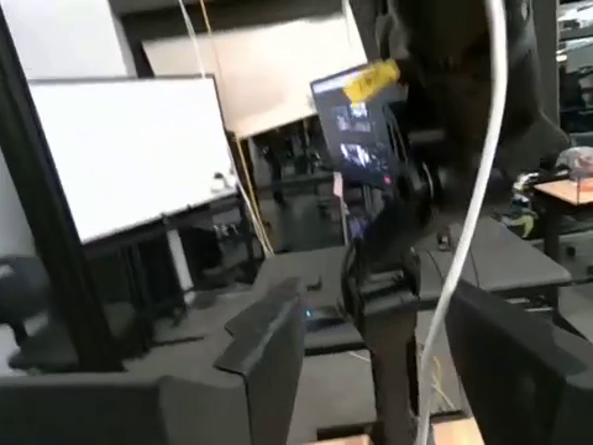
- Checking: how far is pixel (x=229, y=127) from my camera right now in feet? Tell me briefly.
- Roughly 11.0 ft from the viewpoint.
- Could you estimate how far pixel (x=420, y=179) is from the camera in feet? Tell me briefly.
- Somewhere near 0.8 ft.
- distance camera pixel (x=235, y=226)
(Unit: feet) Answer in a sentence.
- Pixel (x=235, y=226) sits about 11.7 ft away.
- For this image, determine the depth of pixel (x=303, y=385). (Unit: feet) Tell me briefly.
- 7.1 ft from the camera.
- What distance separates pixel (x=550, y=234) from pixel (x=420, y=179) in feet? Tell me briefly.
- Estimated: 8.1 ft.
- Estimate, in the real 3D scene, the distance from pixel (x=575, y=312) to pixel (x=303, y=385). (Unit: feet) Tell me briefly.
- About 5.8 ft.
